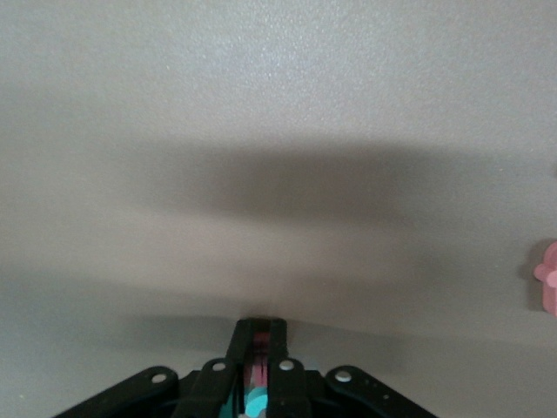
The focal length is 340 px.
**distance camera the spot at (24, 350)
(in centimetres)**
17.4 centimeters

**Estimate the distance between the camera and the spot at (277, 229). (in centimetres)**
14.3 centimeters

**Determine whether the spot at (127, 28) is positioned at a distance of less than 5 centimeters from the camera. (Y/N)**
N

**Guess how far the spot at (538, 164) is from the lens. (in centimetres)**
12.7 centimeters

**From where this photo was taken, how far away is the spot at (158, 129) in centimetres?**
13.6 centimeters

